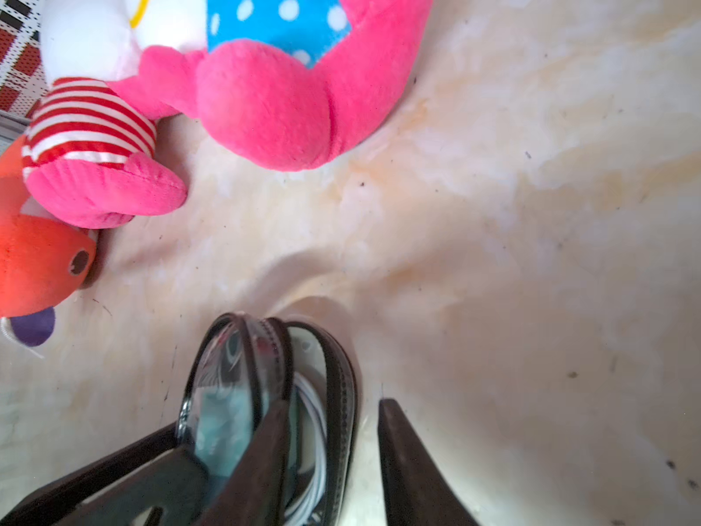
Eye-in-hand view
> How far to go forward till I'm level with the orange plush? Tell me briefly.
The orange plush is 5.1 inches ahead.
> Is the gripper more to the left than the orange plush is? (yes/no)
no
